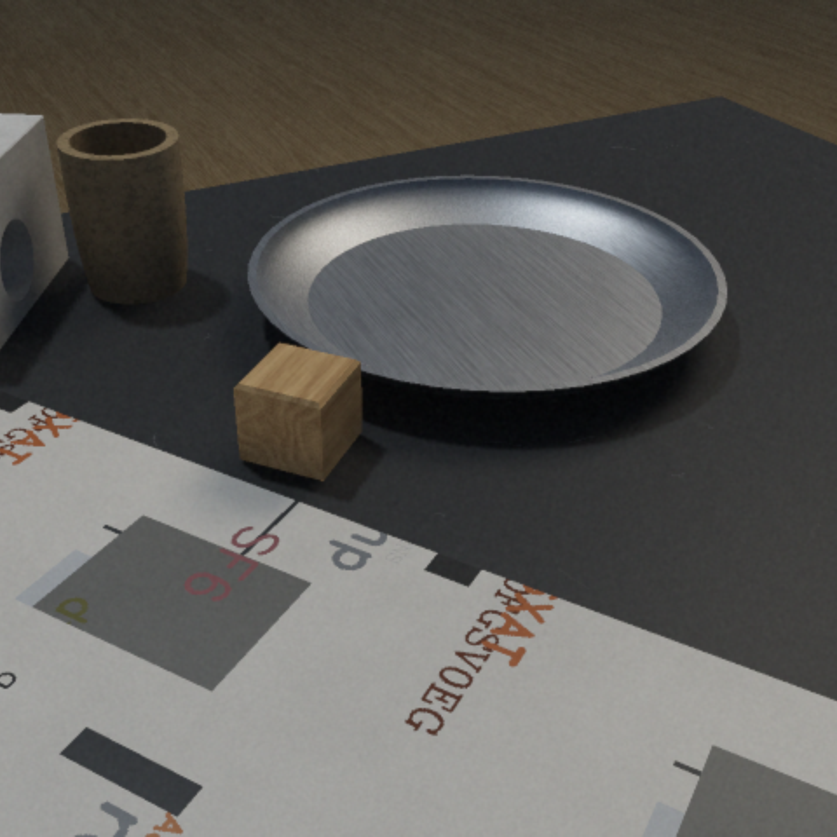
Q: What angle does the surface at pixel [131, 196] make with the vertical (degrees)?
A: about 1 deg
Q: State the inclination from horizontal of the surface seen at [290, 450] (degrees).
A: about 90 deg
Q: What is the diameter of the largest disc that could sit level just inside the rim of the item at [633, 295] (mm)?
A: about 166 millimetres
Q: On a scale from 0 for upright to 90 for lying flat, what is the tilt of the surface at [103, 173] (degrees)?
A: about 0 deg
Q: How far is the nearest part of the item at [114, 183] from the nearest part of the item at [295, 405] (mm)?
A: about 91 millimetres
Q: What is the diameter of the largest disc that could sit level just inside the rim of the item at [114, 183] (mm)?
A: about 34 millimetres
